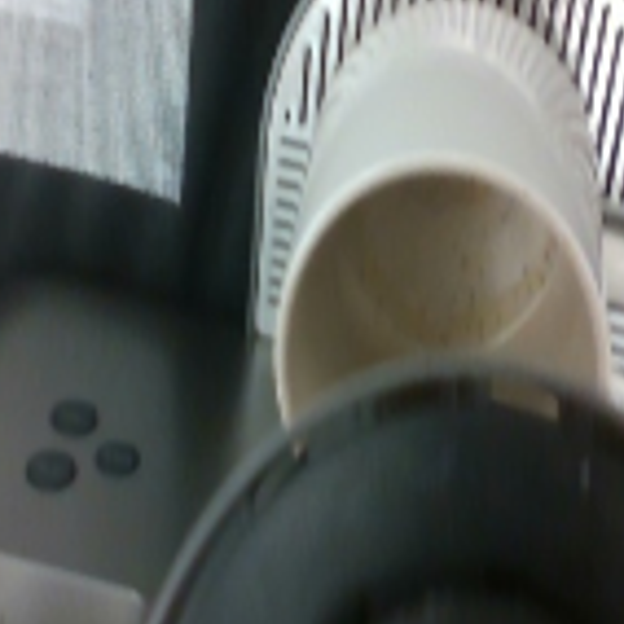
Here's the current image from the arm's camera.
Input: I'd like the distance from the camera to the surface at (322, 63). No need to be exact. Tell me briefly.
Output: The distance between the lens and the surface at (322, 63) is 377 mm.
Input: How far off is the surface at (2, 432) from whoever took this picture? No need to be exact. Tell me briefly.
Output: Measured from the camera, the surface at (2, 432) is 364 mm away.
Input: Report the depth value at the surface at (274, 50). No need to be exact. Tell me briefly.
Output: The estimated depth of the surface at (274, 50) from the camera is 402 mm.
